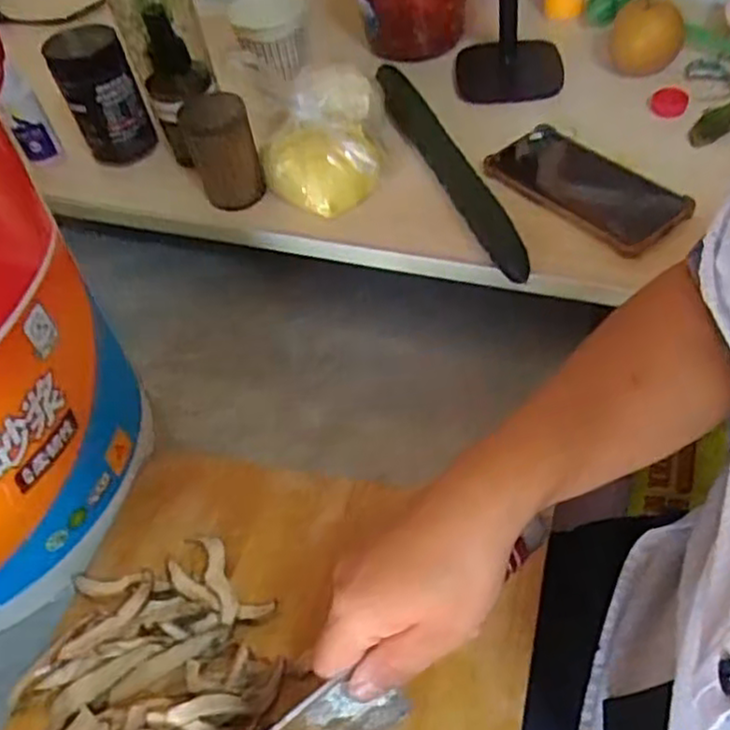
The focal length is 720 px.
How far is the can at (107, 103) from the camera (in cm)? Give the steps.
Edges: (70, 26), (130, 165)
Actual size ≈ 13.7 cm
Apparent size = √((130 − 70)² + (165 − 26)²) = 151 px
Distance = focal length × actual size / apparent size = 720 × 13.7 / 151 = 65.3 cm
